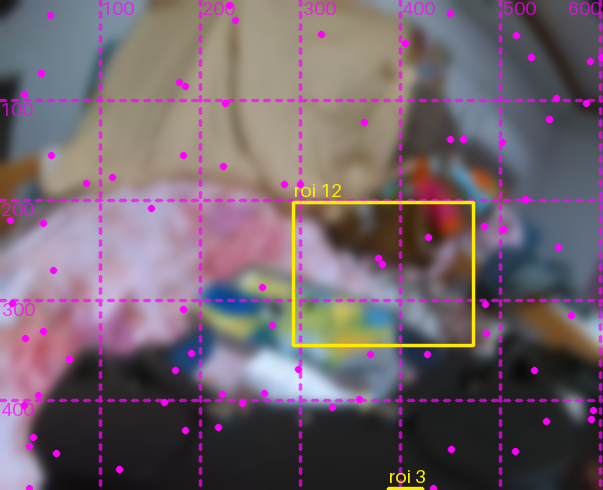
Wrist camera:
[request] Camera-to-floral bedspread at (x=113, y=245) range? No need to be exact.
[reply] 44 cm.
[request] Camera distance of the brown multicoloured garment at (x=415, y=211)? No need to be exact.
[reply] 71 cm.
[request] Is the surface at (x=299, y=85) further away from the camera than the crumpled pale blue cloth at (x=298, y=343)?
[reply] Yes.
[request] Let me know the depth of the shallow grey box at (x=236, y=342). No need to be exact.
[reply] 40 cm.
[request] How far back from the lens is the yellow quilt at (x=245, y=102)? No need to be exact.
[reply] 88 cm.
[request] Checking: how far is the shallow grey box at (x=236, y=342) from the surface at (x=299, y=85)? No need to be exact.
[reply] 101 cm.
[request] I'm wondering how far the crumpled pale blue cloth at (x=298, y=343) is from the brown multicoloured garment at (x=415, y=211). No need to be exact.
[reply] 50 cm.
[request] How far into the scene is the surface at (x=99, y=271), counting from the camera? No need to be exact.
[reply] 37 cm.
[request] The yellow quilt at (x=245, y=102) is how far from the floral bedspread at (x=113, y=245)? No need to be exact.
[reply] 70 cm.
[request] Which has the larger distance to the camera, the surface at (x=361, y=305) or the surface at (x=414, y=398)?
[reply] The surface at (x=361, y=305).
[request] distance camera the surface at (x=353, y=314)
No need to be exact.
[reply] 58 cm.
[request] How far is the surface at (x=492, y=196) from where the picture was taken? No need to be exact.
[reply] 73 cm.
